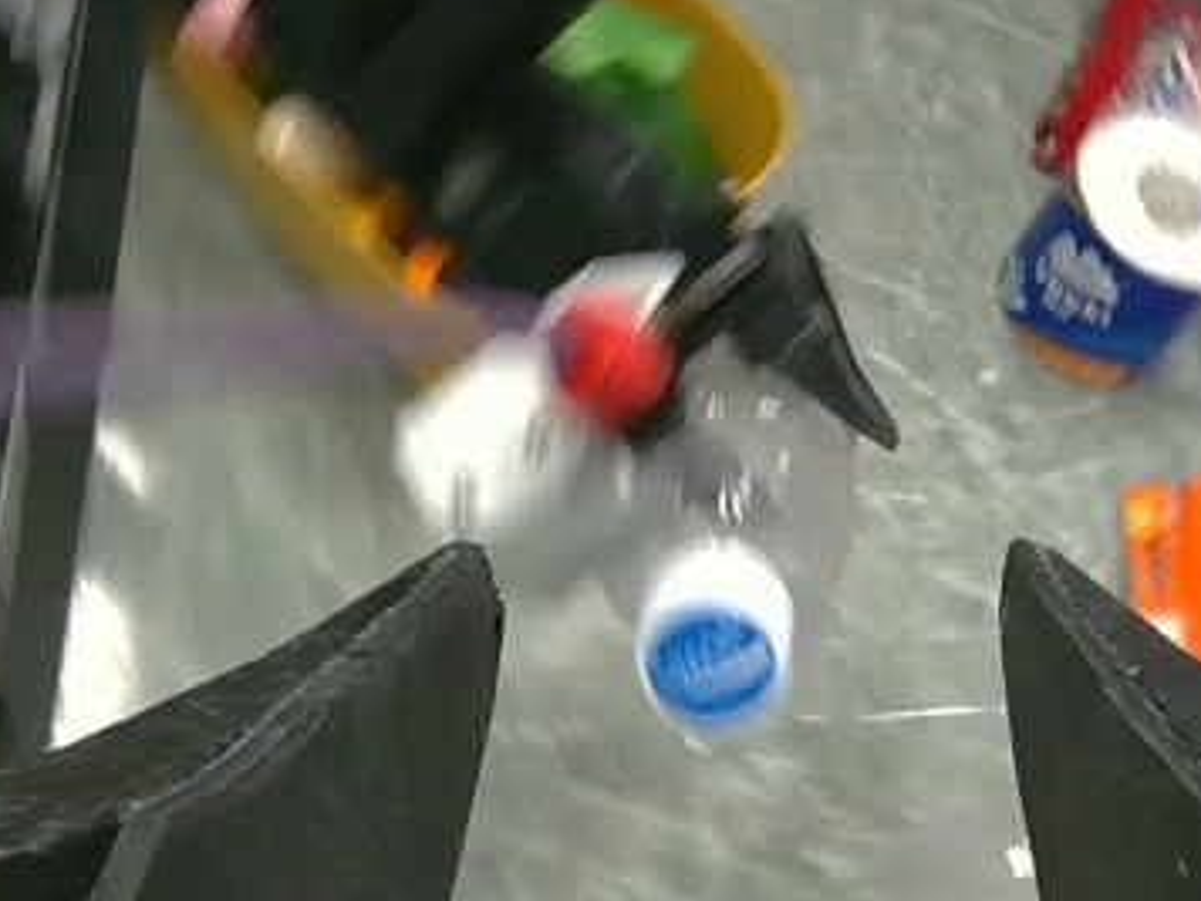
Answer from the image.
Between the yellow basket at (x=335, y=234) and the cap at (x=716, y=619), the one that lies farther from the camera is the yellow basket.
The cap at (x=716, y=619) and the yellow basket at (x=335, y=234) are 36.1 cm apart.
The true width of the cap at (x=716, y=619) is 2.9 cm.
